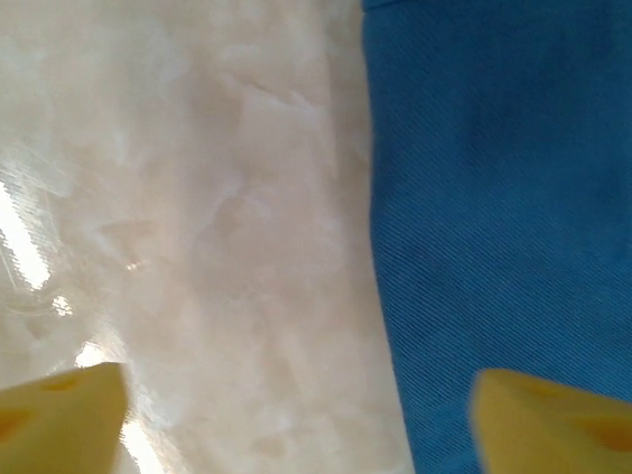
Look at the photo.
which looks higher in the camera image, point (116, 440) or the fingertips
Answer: the fingertips
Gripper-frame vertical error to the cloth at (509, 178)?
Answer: 2.1 cm up
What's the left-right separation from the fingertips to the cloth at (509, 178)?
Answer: 7.0 cm right
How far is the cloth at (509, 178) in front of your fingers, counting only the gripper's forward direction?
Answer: ~7.2 cm
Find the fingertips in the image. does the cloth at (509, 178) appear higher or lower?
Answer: higher
